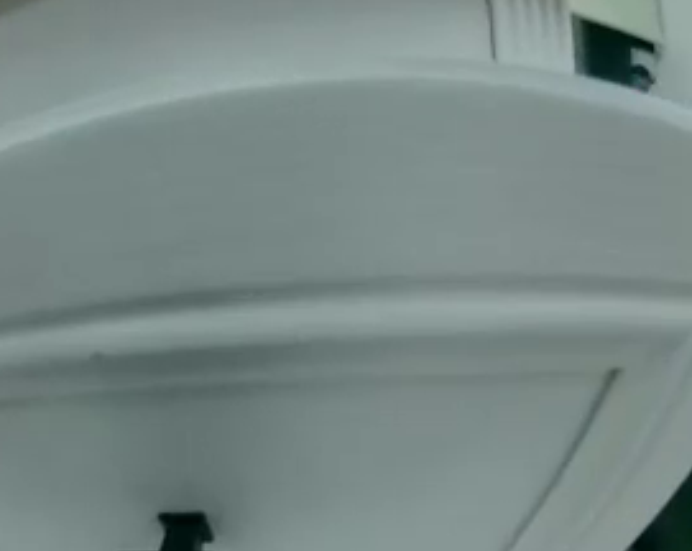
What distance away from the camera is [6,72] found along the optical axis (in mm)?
151

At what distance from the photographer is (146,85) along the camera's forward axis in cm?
17.4

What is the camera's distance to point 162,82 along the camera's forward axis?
0.18m

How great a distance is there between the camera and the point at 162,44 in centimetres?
17.1
